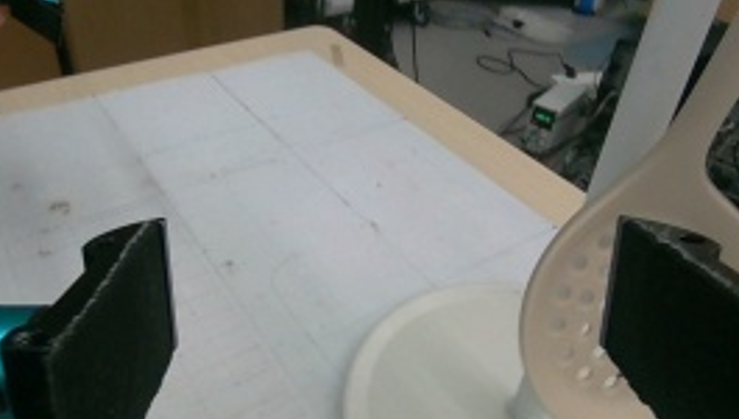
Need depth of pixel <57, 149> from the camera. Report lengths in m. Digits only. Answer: 0.526
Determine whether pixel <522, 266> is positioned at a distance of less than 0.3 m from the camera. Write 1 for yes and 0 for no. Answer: 0
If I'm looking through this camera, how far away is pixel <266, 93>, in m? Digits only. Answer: 0.639
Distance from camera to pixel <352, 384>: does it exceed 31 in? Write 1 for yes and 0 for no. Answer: 0
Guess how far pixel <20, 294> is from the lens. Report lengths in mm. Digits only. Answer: 389
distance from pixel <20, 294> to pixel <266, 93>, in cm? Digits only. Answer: 33.2
